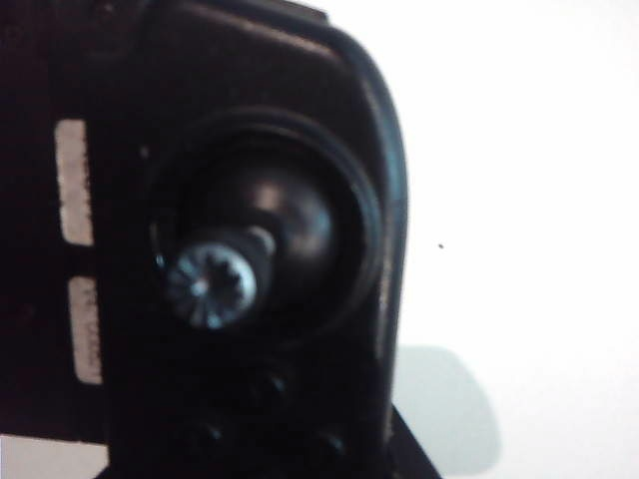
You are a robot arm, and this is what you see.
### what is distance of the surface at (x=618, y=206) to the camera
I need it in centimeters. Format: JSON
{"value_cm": 9.7}

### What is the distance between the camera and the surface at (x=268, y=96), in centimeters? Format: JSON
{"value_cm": 6.3}

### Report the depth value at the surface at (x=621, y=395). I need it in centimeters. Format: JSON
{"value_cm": 11.1}

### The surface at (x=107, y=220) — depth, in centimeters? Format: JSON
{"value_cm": 6.8}

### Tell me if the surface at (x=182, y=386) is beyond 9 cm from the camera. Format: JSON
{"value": false}

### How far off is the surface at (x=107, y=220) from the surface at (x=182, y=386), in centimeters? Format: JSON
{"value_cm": 2.8}

